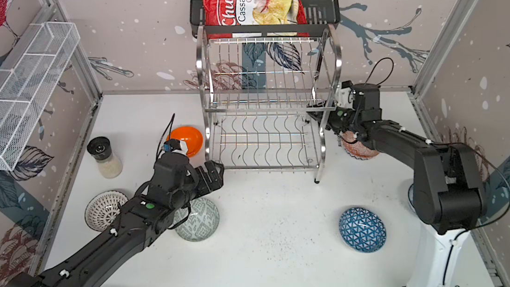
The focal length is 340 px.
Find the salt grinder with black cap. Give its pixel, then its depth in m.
(100, 148), 0.948 m
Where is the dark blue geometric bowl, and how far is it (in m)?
(359, 228), 0.897 m
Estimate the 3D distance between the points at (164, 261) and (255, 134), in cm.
44.1
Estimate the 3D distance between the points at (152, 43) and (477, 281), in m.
1.133
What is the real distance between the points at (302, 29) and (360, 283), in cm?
66.9
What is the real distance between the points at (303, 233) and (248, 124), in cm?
36.7
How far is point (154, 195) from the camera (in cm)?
65.9
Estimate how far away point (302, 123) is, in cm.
109.4
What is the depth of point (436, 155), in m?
0.566
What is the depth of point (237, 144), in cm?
102.8
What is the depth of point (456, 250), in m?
0.586
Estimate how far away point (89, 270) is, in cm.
47.0
